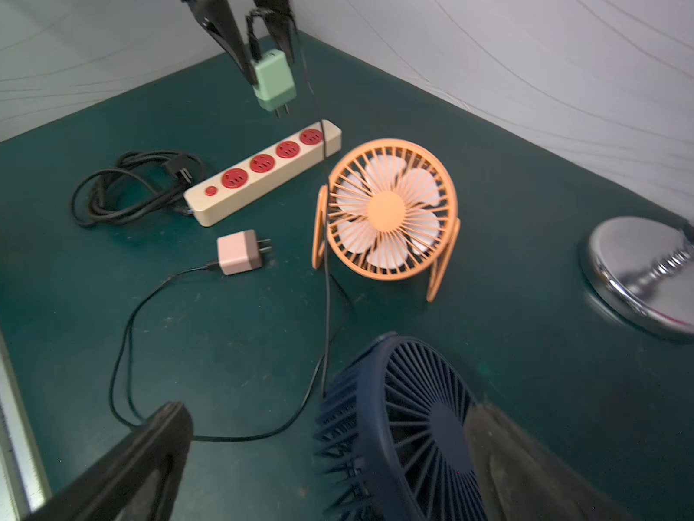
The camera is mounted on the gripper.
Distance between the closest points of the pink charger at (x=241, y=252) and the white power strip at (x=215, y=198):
4 cm
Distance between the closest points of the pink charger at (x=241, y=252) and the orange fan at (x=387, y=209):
7 cm
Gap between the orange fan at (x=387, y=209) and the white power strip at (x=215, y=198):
5 cm
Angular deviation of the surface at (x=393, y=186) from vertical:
56 degrees
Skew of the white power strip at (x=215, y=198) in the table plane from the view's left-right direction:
44 degrees
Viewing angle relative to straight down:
36 degrees
